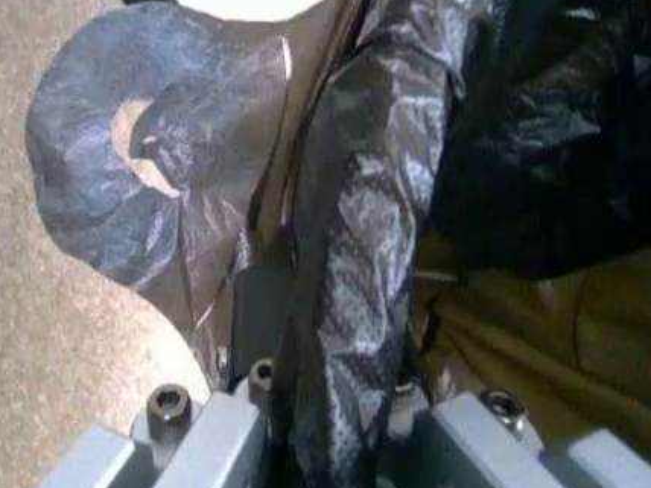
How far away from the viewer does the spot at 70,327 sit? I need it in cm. Estimated at 42.3 cm.
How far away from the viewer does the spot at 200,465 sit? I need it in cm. Estimated at 7.3 cm.
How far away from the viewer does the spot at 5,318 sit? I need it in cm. Estimated at 36.5 cm.
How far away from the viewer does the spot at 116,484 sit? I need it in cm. Estimated at 7.3 cm.
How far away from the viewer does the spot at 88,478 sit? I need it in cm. Estimated at 7.0 cm.
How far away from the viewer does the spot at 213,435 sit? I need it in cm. Estimated at 7.8 cm.
